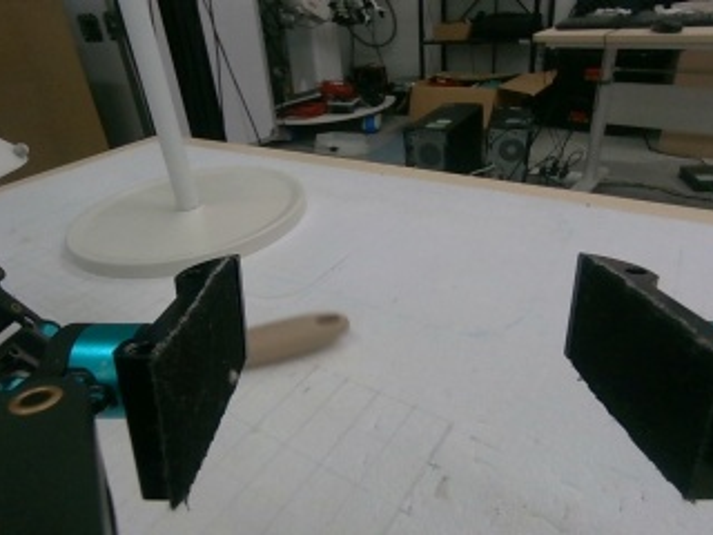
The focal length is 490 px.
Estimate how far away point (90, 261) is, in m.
0.36
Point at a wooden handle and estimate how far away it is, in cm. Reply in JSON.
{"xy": [286, 339], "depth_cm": 25.6}
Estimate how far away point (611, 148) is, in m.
2.31
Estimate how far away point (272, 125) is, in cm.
271.7
